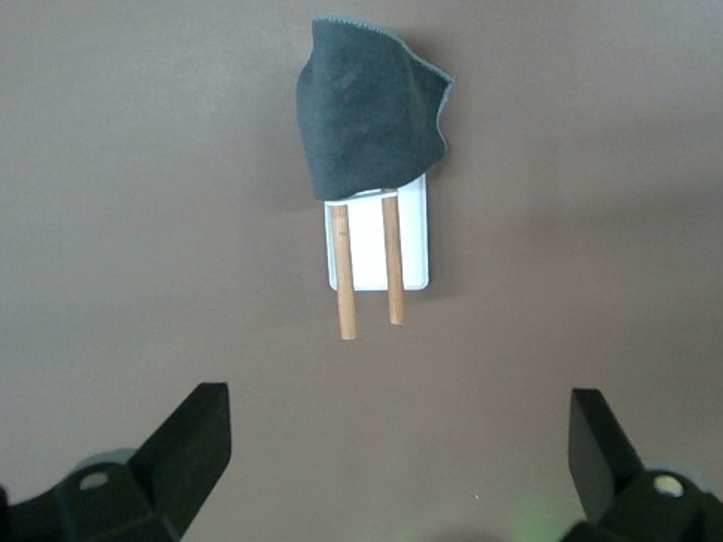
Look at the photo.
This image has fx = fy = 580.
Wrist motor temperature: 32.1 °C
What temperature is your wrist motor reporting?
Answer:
32.1 °C
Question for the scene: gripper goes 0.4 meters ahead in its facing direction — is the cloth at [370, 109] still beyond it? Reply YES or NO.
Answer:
NO
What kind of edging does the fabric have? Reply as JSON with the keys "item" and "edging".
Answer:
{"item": "fabric", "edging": "visible stitching"}
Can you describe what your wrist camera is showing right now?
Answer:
I see a plain brownish-grey surface with a small group of items near the top middle: a dark piece of fabric, a white rectangular object and two wooden sticks. My black gripper fingers are visible in the lower corners, and they aren't holding anything.
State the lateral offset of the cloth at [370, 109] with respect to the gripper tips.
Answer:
Approximately 0.044 meters left.
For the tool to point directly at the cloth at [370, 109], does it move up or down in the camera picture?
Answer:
It's up.
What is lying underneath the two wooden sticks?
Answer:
A white rectangular object with rounded corners is under the sticks.
